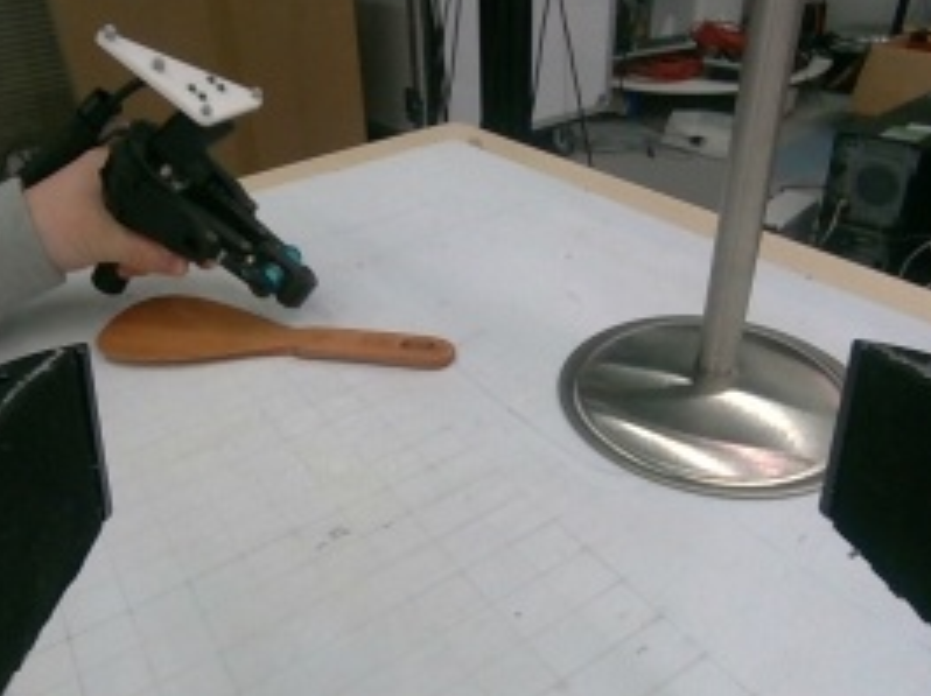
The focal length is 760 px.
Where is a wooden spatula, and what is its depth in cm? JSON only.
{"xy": [173, 330], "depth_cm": 47.0}
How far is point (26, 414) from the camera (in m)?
0.074
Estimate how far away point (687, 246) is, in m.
0.520
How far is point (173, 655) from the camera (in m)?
0.281
